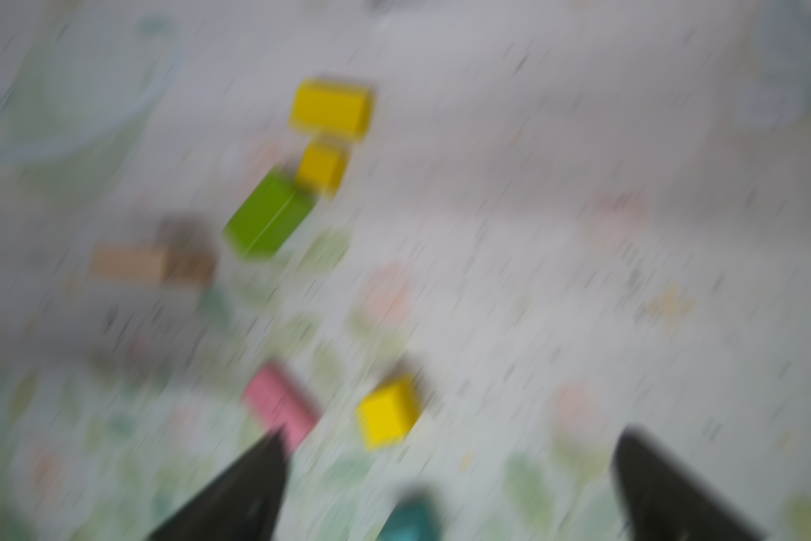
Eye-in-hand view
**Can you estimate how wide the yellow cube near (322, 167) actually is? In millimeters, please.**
34 mm

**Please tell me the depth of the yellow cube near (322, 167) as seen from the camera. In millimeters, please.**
262 mm

